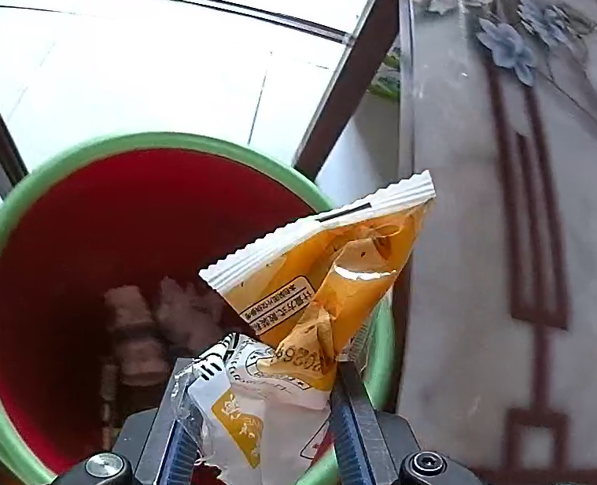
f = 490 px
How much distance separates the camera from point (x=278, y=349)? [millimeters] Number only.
105
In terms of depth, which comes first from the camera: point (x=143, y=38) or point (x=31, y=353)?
point (x=31, y=353)
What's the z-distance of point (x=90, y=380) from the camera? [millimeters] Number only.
387
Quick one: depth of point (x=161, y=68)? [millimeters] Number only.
1155
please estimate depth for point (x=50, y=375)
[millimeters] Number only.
324
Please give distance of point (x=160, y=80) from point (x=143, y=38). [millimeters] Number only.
174
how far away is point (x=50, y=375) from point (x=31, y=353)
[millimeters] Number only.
43
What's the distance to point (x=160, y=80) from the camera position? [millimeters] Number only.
1138
